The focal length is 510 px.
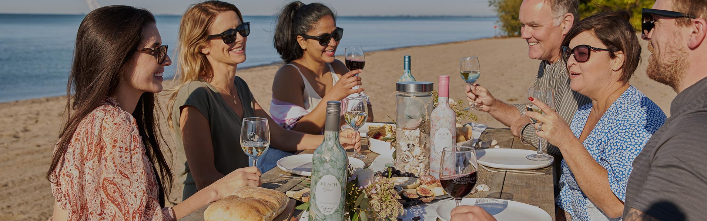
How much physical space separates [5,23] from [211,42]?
240 ft

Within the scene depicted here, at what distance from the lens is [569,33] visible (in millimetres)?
2930

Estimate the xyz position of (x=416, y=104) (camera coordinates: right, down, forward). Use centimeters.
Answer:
(30, -3, 243)

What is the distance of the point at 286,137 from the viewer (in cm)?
377

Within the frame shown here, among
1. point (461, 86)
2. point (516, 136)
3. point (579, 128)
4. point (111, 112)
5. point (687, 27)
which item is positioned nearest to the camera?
point (687, 27)

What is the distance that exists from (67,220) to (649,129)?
2577 mm

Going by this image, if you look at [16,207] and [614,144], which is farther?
[16,207]

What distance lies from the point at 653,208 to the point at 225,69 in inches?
116

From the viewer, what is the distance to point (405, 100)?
2.44m

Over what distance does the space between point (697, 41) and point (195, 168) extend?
2.71 metres

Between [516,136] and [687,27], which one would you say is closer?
[687,27]

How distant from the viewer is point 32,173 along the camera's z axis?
665cm

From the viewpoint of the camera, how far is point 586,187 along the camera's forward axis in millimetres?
2381

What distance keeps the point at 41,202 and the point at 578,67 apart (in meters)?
5.52

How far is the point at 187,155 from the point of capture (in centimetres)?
327

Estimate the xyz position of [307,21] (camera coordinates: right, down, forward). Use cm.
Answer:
(-41, -80, 462)

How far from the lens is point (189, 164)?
129 inches

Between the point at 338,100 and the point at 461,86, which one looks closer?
the point at 338,100

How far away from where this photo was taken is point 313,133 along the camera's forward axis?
13.8ft

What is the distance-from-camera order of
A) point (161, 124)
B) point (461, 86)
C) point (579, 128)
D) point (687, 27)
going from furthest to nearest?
1. point (461, 86)
2. point (161, 124)
3. point (579, 128)
4. point (687, 27)

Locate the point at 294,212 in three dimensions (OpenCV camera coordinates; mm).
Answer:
(-244, 420, 2123)

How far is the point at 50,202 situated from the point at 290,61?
10.4 feet

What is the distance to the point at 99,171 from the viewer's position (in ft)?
6.77
